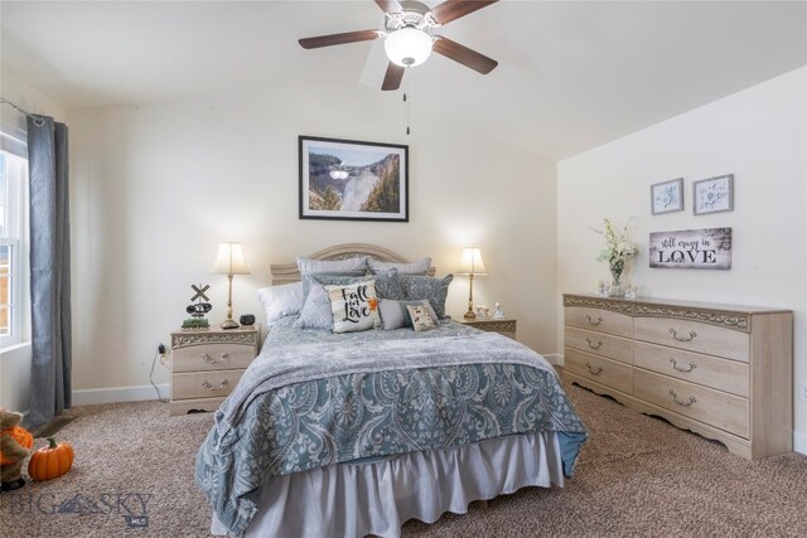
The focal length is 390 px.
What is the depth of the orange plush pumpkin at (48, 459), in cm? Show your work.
Endpoints: (29, 460), (74, 460)
Real size ≈ 23.9 cm
Size in the image = 74 − 29 = 45 px
Distance from the camera = focal length × real size ÷ size in the image = 390 × 23.9 ÷ 45 = 207.1 cm
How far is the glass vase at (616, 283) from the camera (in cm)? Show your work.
Endpoints: (616, 268), (614, 297)
Real size ≈ 25.8 cm
Size in the image = √((616 − 614)² + (297 − 268)²) = 29 px
Distance from the camera = focal length × real size ÷ size in the image = 390 × 25.8 ÷ 29 = 347.0 cm
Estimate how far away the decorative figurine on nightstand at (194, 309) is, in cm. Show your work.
Endpoints: (201, 284), (193, 329)
Real size ≈ 36.9 cm
Size in the image = √((201 − 193)² + (329 − 284)²) = 46 px
Distance from the camera = focal length × real size ÷ size in the image = 390 × 36.9 ÷ 46 = 312.8 cm
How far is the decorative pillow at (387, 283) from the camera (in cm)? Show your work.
Endpoints: (375, 283), (403, 283)
Real size ≈ 21.9 cm
Size in the image = 403 − 375 = 28 px
Distance from the camera = focal length × real size ÷ size in the image = 390 × 21.9 ÷ 28 = 305.0 cm
